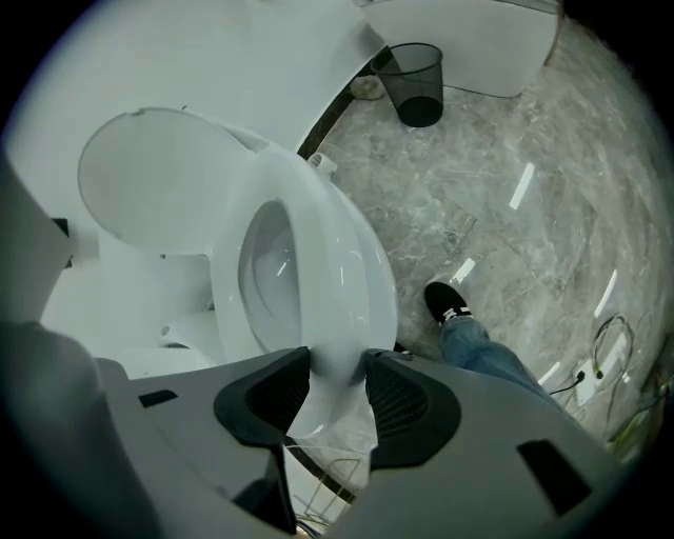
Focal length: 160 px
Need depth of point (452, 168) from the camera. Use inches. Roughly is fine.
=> Approx. 17 inches.
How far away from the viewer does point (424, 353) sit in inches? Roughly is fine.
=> Approx. 19 inches.
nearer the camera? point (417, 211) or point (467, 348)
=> Point (467, 348).
